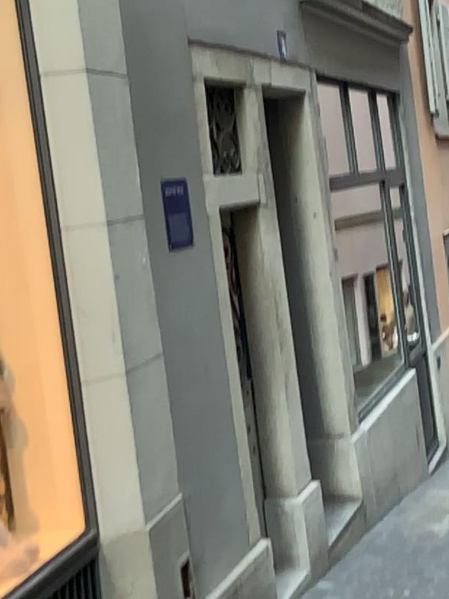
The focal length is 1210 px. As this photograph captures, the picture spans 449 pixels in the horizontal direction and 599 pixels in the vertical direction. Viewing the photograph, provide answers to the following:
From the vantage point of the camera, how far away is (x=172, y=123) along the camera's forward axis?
479cm

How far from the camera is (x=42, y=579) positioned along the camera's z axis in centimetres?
376

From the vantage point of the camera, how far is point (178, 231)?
4.86 meters

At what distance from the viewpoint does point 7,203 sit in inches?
164

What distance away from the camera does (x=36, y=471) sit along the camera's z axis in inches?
167

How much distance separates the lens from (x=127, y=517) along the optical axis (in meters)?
4.25

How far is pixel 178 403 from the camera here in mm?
4910

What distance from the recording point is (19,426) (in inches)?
167
